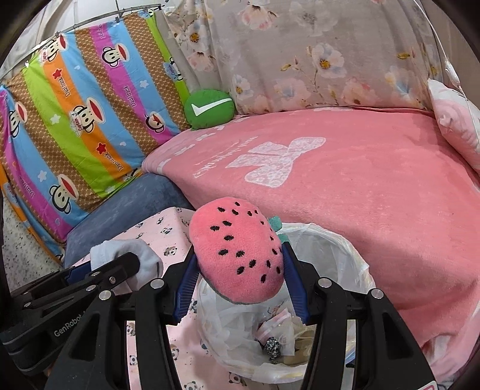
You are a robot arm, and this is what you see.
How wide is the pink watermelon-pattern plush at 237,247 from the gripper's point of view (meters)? Around 0.052 m
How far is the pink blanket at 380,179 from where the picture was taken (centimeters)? Around 29.0 cm
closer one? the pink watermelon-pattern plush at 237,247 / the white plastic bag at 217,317 The pink watermelon-pattern plush
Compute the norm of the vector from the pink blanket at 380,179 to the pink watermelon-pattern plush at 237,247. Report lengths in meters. Around 0.343 m
